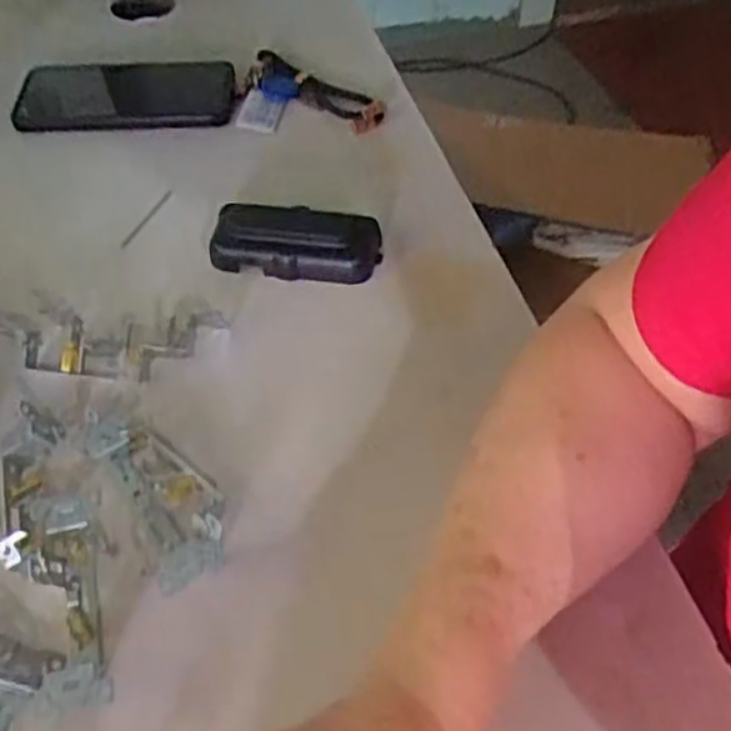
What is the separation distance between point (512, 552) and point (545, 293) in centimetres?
82.8

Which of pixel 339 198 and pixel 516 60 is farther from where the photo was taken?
pixel 516 60

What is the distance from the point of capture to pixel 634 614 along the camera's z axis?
37.5cm

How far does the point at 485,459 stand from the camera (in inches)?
14.43

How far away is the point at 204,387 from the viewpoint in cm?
46.7

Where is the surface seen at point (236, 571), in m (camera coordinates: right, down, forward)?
(-0.062, 0.099, 0.392)

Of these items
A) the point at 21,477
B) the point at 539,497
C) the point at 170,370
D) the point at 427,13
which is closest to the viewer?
the point at 539,497

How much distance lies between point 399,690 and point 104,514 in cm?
19.2

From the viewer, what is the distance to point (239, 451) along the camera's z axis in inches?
17.27

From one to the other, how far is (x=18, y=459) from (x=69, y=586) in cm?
8.7

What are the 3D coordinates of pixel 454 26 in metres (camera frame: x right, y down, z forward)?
(0.272, -1.037, 2.488)

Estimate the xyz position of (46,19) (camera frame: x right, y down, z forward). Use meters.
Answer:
(-0.270, -0.294, 0.697)

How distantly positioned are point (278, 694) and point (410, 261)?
29.1cm

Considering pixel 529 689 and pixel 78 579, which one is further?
pixel 78 579

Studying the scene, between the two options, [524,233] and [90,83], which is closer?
[90,83]

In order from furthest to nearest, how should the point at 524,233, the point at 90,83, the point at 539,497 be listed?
the point at 524,233 → the point at 90,83 → the point at 539,497

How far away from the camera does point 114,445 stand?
1.365 ft

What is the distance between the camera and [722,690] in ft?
1.162

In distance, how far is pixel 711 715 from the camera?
347mm

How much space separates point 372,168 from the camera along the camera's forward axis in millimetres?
583

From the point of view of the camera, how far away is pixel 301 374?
18.87 inches

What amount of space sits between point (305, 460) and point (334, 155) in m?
0.263

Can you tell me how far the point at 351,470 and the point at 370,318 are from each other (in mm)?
117
